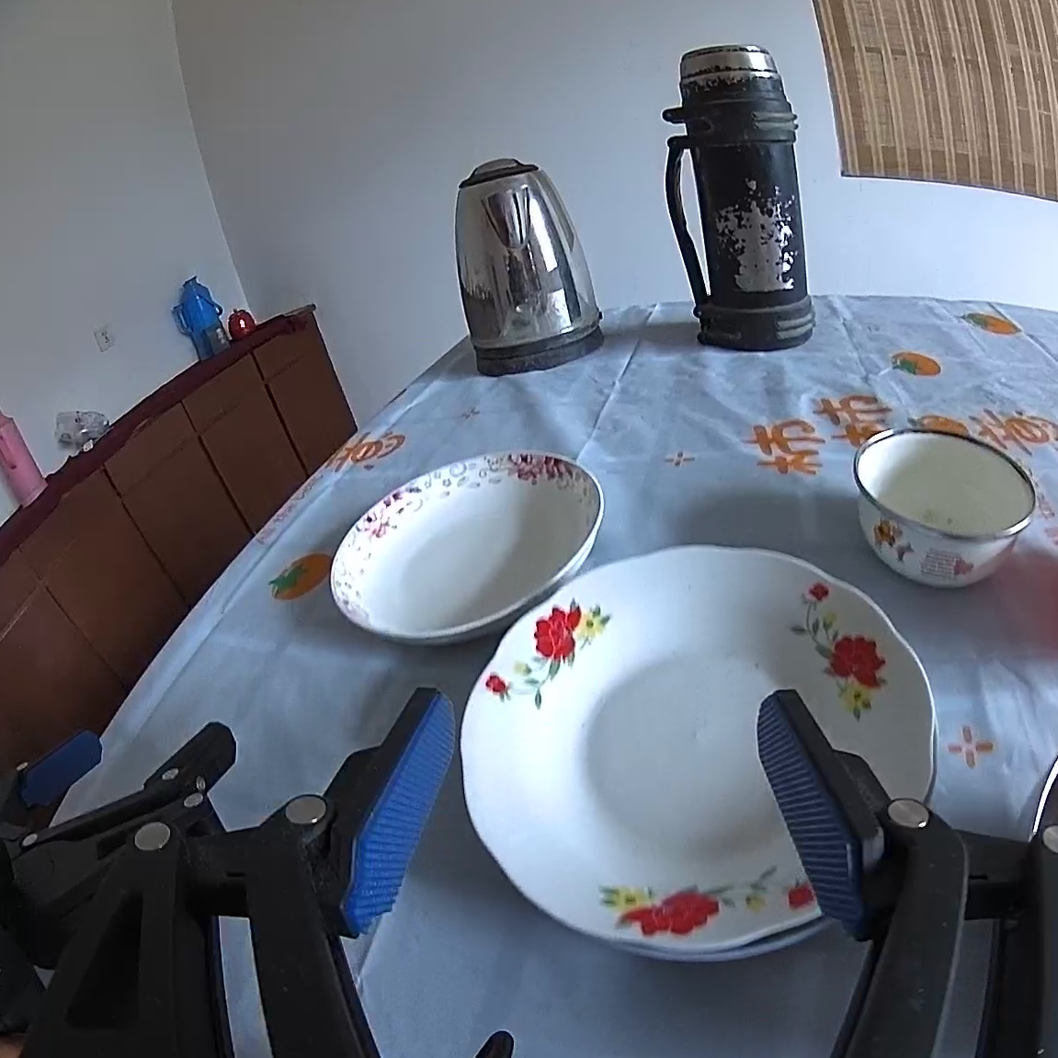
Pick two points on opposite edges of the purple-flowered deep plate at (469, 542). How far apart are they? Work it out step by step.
Actual span ≈ 17.3 cm
Opposite edges: (334, 602), (602, 493)
Apparent span = √((602 − 334)² + (602 − 493)²) = 289 px
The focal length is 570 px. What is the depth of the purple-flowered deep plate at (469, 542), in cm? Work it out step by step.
Distance = focal length × actual span / apparent span = 570 × 17.3 / 289 = 34.1 cm
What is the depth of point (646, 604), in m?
0.26
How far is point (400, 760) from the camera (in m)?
0.09
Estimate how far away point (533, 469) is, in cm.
38.9
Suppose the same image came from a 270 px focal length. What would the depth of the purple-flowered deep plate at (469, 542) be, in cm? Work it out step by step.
Distance = focal length × actual span / apparent span = 270 × 17.3 / 289 = 16.2 cm
